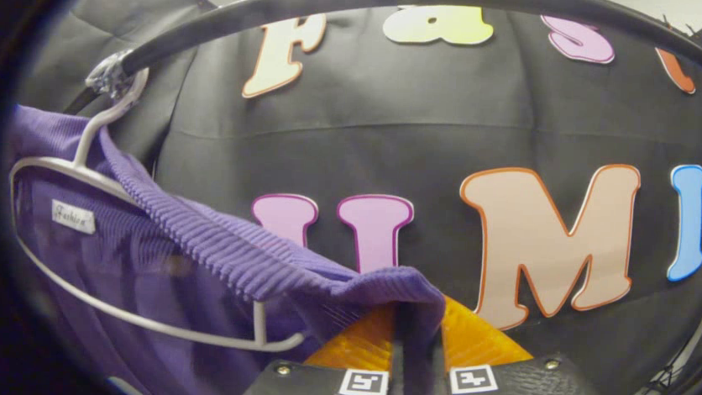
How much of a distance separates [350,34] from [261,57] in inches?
9.77

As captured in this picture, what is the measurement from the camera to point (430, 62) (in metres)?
0.442

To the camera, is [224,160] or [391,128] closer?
[391,128]

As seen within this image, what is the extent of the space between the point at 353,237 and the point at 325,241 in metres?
0.052

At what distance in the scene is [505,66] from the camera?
0.395 m

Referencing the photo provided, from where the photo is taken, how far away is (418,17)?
481 mm

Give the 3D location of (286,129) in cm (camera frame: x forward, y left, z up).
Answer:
(51.2, 13.3, 15.0)

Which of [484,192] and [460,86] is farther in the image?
[460,86]

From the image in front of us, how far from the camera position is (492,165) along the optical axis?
36.6 cm

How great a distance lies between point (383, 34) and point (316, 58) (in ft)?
0.531

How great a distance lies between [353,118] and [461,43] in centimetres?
29.3

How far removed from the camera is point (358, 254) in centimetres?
41.7

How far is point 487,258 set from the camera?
0.348 m

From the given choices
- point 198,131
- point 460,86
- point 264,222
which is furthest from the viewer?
point 198,131

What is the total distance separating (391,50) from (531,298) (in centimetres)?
59.2

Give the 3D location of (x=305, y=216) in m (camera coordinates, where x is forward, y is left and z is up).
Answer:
(0.462, 0.080, -0.037)

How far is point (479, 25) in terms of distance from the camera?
431mm

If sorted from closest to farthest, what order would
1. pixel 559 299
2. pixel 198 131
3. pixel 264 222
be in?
1. pixel 559 299
2. pixel 264 222
3. pixel 198 131

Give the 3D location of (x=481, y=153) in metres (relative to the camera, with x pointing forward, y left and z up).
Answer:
(0.375, -0.201, 0.078)

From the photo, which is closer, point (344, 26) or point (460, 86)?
point (460, 86)

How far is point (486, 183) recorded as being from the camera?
0.346 metres

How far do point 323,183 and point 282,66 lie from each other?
35.6cm

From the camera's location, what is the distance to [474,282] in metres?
0.354
